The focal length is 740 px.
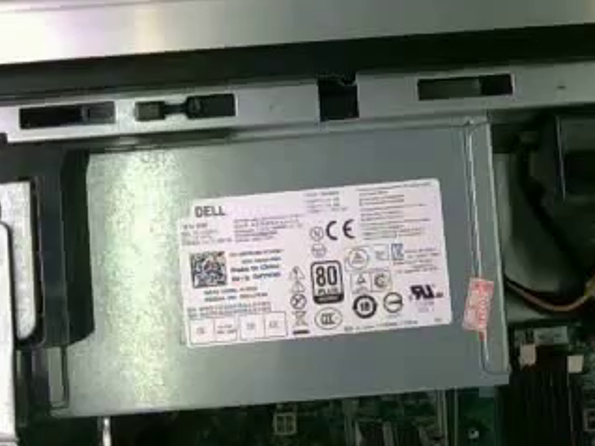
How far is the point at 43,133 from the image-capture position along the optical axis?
0.21m

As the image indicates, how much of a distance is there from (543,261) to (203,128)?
8.52 inches

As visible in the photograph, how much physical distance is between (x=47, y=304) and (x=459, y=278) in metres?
0.12

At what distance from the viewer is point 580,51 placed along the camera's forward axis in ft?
0.66

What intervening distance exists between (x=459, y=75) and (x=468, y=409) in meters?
0.20

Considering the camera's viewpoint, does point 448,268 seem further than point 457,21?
No

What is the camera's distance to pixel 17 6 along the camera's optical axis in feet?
1.25

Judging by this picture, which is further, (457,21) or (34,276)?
(457,21)

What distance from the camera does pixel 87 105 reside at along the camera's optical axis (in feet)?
0.69

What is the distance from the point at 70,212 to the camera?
0.703 feet

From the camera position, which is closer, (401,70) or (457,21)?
(401,70)

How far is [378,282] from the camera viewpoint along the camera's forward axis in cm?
21.7

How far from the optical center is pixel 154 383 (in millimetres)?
220

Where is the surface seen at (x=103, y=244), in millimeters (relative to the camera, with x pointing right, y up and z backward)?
(-56, -6, -220)

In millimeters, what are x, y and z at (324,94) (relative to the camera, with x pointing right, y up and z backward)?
(8, 37, -208)

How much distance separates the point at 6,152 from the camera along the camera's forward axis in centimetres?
21.0

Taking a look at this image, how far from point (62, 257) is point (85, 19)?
20.7 cm

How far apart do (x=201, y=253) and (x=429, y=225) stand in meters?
0.07

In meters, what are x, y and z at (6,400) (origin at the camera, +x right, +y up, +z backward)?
(-0.078, -0.047, -0.207)

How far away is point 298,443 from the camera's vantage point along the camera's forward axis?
0.36 m
